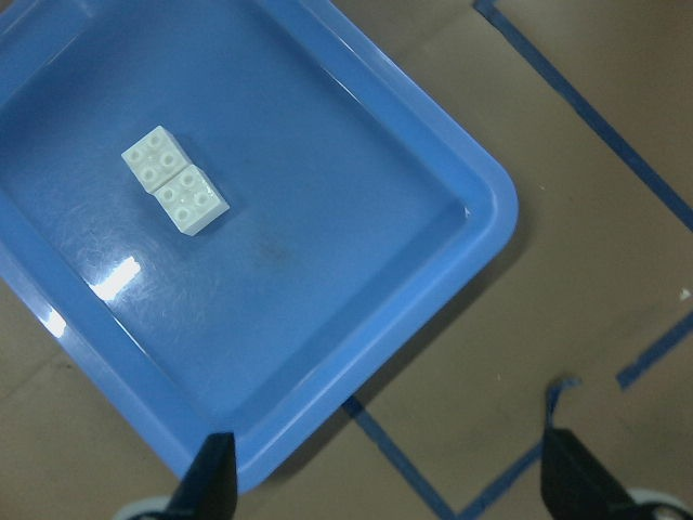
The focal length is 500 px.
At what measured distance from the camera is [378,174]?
0.329 metres

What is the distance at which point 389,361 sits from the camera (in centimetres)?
31.8

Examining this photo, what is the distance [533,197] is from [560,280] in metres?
0.054

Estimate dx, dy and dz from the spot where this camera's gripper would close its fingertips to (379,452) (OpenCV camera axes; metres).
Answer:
(0.007, 0.062, 0.155)

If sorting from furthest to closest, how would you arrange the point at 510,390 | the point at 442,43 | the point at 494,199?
the point at 442,43 → the point at 510,390 → the point at 494,199

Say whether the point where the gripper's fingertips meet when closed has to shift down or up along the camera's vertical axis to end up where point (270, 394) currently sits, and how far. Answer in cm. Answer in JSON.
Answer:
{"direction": "down", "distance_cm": 2.9}

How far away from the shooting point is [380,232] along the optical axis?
0.326 metres

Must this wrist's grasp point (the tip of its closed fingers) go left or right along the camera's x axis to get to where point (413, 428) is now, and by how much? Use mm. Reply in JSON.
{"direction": "right", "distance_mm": 28}

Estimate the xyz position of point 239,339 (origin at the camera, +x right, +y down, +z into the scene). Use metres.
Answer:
(-0.071, 0.052, 0.328)

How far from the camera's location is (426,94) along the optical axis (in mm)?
301

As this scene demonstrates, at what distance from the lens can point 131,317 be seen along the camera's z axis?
1.099ft

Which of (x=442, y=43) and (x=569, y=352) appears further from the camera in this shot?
(x=442, y=43)

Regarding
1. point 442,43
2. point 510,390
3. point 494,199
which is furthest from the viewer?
point 442,43

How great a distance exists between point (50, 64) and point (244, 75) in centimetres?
14.1

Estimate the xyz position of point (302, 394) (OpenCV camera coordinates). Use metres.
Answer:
(-0.028, 0.082, 0.306)

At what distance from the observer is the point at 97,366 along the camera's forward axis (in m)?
0.306

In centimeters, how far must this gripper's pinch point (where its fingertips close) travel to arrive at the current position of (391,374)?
15.9

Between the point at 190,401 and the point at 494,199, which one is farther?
the point at 190,401

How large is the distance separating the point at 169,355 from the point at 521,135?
269 millimetres

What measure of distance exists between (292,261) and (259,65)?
0.445 ft

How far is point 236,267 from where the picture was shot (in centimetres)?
33.2

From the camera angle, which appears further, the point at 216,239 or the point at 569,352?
the point at 216,239

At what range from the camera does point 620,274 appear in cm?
31.1

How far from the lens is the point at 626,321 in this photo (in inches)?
12.16

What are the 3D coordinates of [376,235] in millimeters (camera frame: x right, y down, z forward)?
(18, -16, 326)

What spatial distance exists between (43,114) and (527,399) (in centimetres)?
37.7

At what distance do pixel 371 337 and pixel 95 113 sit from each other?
0.246 metres
